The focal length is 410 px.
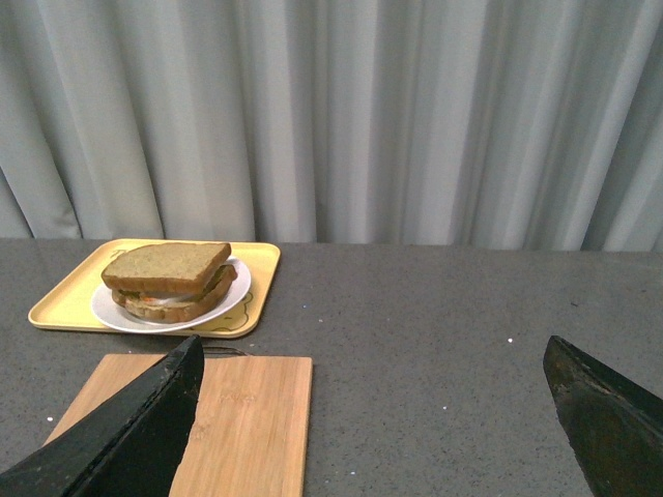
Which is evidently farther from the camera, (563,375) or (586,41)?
(586,41)

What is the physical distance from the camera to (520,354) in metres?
0.492

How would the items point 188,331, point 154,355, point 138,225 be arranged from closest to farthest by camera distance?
point 154,355 → point 188,331 → point 138,225

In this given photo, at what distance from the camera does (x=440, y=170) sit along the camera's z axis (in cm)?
67.0

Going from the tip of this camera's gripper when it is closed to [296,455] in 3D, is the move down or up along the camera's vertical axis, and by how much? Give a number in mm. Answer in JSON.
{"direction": "down", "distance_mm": 153}

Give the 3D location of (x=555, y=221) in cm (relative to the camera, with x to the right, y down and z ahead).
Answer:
(39.1, -5.7, 71.8)

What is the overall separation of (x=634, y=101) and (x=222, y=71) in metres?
0.617

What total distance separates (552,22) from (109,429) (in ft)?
2.228

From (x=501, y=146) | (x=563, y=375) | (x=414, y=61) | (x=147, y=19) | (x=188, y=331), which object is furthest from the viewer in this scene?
(x=501, y=146)

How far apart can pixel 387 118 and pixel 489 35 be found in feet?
0.582

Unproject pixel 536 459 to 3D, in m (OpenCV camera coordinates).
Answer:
(0.187, 0.188, 0.374)

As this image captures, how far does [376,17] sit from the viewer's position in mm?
557

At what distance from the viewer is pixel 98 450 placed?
64 millimetres

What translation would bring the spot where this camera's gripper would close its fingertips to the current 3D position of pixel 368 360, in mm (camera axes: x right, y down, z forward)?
(34, 103, 382)

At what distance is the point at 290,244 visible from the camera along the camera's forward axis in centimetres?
74.0

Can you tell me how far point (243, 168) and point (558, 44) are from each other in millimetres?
493

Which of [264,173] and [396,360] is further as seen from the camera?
[264,173]

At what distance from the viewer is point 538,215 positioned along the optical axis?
0.722 metres

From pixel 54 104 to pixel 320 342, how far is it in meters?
0.544

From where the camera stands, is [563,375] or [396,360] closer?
[563,375]

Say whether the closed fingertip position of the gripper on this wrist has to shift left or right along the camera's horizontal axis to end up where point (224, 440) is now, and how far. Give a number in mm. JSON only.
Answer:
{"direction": "left", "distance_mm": 105}

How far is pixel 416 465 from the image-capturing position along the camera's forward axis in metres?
0.369

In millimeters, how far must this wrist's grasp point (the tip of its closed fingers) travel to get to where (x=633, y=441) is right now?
55

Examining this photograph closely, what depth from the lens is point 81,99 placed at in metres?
0.589

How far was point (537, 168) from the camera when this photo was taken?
0.653m

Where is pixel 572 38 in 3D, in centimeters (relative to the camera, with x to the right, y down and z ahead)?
(32.7, -29.3, 55.6)

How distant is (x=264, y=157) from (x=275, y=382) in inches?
15.15
